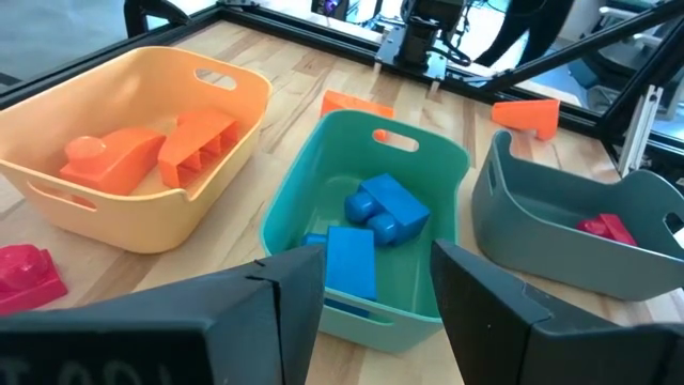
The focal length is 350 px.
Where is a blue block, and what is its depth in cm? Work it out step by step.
Position in the image: (383, 208)
Edges: (358, 188), (413, 236)
Apparent span = √((413 − 358)² + (236 − 188)²) = 73 px
Actual span ≈ 7.1 cm
Distance from the camera = focal length × actual span ÷ apparent span = 350 × 7.1 ÷ 73 = 34.0 cm
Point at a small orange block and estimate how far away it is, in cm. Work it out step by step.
Position in the image: (203, 139)
Edges: (178, 125), (210, 165)
Apparent span = √((210 − 178)² + (165 − 125)²) = 51 px
Actual span ≈ 4.8 cm
Distance from the camera = focal length × actual span ÷ apparent span = 350 × 4.8 ÷ 51 = 32.9 cm
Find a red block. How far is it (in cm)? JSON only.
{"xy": [32, 285], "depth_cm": 22.3}
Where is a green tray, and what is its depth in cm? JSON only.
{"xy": [343, 158], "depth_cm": 36.8}
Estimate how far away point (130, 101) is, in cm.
34.6
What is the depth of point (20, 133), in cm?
25.1
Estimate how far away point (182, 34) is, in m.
0.551
